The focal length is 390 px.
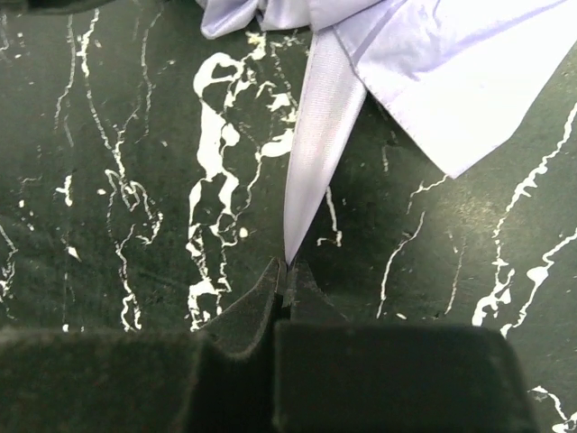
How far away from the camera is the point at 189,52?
0.154 meters

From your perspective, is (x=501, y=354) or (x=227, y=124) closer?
(x=501, y=354)

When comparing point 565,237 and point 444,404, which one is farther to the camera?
point 565,237

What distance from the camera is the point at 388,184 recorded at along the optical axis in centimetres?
15.2

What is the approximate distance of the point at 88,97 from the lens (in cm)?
17.3

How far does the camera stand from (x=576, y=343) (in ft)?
0.508

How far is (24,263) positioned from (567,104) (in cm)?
26.6

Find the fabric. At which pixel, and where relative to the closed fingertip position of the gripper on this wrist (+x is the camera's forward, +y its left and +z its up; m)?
(456, 73), offset (-0.021, -0.057, 0.067)

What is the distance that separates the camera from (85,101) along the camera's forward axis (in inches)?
6.86

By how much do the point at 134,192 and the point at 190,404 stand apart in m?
0.165

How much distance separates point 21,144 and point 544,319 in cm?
24.9

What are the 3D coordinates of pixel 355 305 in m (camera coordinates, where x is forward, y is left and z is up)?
(0.176, -0.031, -0.040)

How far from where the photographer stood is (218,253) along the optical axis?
0.608 ft

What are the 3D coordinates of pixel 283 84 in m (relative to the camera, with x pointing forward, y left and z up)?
(0.149, 0.002, 0.050)

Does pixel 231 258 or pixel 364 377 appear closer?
pixel 364 377

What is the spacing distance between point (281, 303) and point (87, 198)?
0.451ft

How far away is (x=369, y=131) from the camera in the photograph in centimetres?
14.7

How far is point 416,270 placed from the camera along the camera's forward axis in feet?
0.531
